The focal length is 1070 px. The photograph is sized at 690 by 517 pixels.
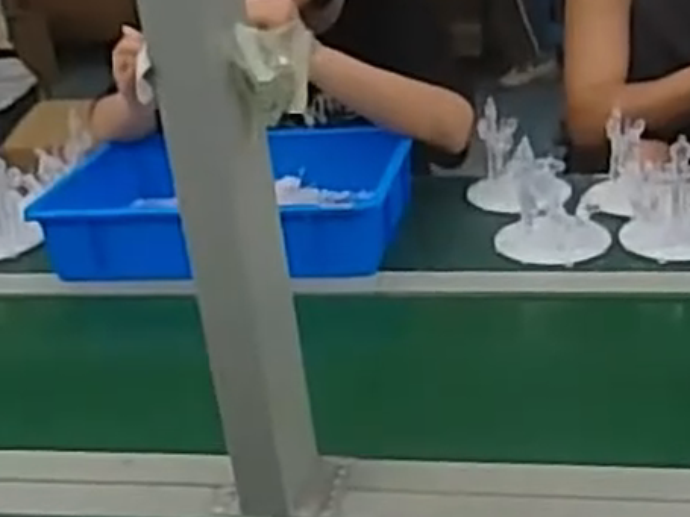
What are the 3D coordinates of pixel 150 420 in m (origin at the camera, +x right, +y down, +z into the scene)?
(-0.263, 0.222, 1.499)

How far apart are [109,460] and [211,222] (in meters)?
0.287

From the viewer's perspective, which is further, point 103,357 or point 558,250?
point 103,357

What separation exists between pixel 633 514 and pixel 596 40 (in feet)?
2.925

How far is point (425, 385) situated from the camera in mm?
1276

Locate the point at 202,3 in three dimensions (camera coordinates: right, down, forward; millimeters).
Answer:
(-90, -162, 700)

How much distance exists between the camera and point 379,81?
1327mm

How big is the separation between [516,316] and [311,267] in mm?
251

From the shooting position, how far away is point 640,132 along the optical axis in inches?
52.14

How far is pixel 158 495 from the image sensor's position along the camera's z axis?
2.914ft

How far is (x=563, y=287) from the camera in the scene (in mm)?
1158

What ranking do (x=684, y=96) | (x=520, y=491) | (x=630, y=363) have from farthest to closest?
(x=684, y=96), (x=630, y=363), (x=520, y=491)

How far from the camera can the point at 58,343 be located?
57.61 inches

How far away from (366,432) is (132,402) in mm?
379

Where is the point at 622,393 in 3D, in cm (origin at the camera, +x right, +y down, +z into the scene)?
(33.3, 16.2, 125.8)

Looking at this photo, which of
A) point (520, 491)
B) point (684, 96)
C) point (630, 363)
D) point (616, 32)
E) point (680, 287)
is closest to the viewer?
point (520, 491)

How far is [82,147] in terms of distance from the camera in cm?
151.3

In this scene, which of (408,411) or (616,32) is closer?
(408,411)

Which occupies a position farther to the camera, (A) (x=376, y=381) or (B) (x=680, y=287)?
(A) (x=376, y=381)

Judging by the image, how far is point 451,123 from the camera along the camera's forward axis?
1.388m

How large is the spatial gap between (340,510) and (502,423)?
1.582 ft

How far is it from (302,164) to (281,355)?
667 mm

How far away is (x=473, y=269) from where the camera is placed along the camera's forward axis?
47.43 inches
